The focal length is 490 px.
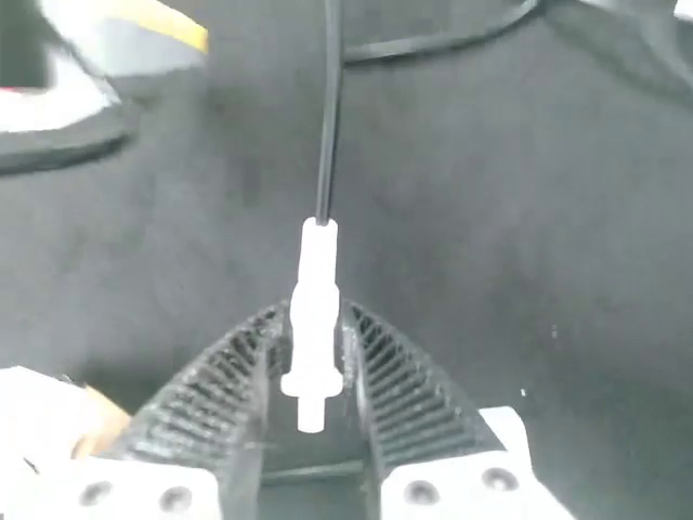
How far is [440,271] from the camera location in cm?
22.2

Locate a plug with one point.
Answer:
[314, 271]

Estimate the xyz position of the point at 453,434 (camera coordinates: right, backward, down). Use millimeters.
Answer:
(20, -88, 32)

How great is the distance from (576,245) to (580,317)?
3.1 cm

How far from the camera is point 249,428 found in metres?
0.090

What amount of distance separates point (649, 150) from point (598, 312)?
73 millimetres

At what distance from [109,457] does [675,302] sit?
22.0 centimetres

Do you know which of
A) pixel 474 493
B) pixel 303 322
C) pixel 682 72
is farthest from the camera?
pixel 682 72

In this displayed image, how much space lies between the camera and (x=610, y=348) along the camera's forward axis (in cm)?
21.1

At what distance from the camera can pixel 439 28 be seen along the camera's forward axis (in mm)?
224

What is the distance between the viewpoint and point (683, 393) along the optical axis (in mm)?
207

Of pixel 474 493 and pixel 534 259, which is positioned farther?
pixel 534 259

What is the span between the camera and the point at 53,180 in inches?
9.75

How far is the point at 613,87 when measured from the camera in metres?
0.214

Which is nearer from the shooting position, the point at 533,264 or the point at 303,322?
the point at 303,322

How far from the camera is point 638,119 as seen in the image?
0.697ft

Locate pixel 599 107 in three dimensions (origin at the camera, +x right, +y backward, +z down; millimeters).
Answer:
(113, -215, -63)

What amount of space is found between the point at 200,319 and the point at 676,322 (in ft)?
0.689
